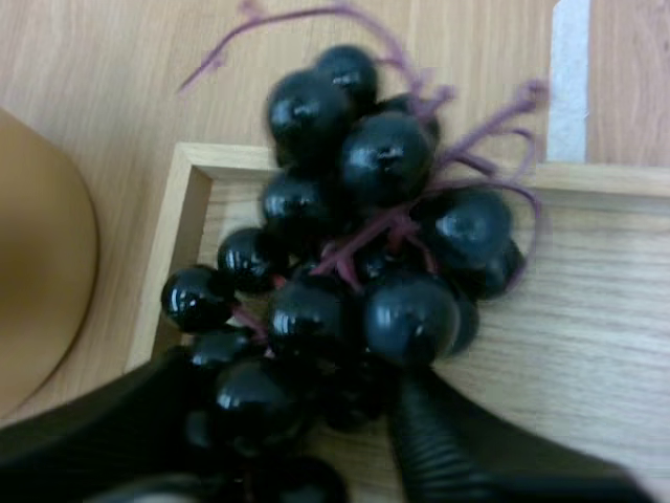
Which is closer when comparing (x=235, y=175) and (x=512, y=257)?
(x=512, y=257)

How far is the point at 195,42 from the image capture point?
0.561ft

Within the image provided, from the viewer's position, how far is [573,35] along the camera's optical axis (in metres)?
0.139

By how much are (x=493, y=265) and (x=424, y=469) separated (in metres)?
0.049

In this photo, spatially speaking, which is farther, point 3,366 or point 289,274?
point 3,366

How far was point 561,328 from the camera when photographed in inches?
4.58

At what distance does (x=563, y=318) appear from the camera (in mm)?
117

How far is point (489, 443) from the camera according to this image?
63mm

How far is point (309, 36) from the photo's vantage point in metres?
0.160

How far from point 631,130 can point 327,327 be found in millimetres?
119

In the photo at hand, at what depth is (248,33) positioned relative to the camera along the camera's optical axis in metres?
0.166

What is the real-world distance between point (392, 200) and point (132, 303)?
11.6 cm

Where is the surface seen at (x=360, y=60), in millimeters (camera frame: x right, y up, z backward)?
(6, 49, -101)

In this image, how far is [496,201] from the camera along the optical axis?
0.092 meters

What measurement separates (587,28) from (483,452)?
147mm

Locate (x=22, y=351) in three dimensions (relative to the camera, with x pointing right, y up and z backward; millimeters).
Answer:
(-106, -32, -135)

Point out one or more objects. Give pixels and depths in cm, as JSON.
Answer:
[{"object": "wooden tray", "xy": [173, 241], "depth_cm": 13.3}]

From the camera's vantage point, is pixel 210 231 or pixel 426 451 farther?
pixel 210 231
